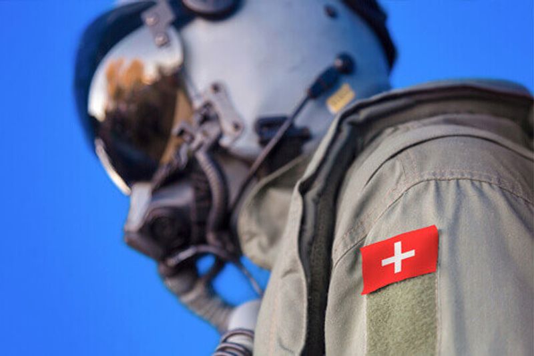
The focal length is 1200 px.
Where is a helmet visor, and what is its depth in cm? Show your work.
Position in the image: (138, 105)
Edges: (123, 191), (149, 31)
Size in the image = sqrt((149 - 123)**2 + (191 - 31)**2) = 162 px
Physical size ~ 20.4 cm
Depth = focal length * physical size / size in the image = 1200 * 20.4 / 162 = 151.1 cm
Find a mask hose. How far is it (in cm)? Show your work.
Position in the image: (215, 194)
Edges: (206, 150), (219, 246)
Size in the image = sqrt((219 - 206)**2 + (246 - 150)**2) = 97 px
Physical size ~ 11.3 cm
Depth = focal length * physical size / size in the image = 1200 * 11.3 / 97 = 139.8 cm
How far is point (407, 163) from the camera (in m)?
0.985
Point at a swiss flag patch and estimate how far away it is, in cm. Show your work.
Position in the image: (399, 258)
Edges: (362, 274), (437, 240)
Size in the image = sqrt((437 - 362)**2 + (274 - 240)**2) = 82 px
Physical size ~ 6.4 cm
Depth = focal length * physical size / size in the image = 1200 * 6.4 / 82 = 93.7 cm
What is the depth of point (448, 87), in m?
1.114
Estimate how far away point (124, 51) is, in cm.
151.3
